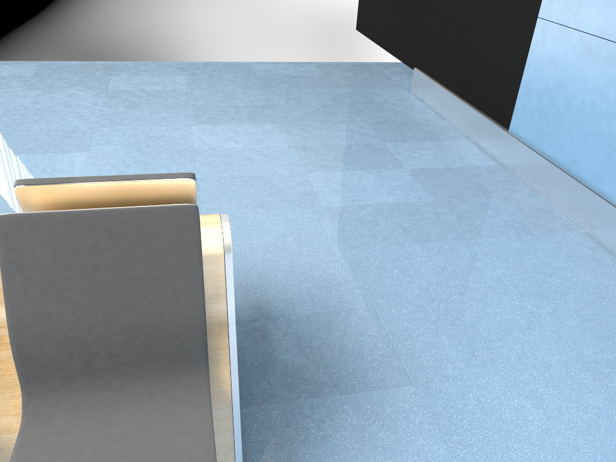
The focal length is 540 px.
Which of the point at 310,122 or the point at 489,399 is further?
the point at 310,122

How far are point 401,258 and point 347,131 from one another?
1884mm

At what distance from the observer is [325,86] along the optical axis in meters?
5.61

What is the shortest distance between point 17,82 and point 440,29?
4.22 metres

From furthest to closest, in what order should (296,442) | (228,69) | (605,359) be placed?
(228,69)
(605,359)
(296,442)

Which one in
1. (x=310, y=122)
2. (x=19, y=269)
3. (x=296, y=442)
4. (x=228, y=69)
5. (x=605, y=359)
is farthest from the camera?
(x=228, y=69)

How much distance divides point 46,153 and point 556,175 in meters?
3.44

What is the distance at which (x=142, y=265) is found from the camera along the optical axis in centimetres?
142

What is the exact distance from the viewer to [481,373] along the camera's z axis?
221 centimetres

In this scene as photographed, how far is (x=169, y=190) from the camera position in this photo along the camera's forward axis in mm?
1601

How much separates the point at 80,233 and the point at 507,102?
4.09 metres

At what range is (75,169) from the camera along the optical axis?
361cm

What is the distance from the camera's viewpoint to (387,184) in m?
3.68

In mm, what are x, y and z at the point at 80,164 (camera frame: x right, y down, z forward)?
(-1533, -446, 3676)

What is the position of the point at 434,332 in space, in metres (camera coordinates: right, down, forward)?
(0.56, 0.45, 2.41)

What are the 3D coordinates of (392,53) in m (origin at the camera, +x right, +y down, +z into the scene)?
(1.09, -2.28, 6.98)

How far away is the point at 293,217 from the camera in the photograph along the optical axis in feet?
10.6

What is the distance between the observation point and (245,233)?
3.03m

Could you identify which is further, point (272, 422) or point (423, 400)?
point (423, 400)

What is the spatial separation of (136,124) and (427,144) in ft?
7.71

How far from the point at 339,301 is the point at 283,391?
2.03ft

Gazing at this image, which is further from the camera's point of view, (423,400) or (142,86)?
(142,86)

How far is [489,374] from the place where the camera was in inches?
86.8
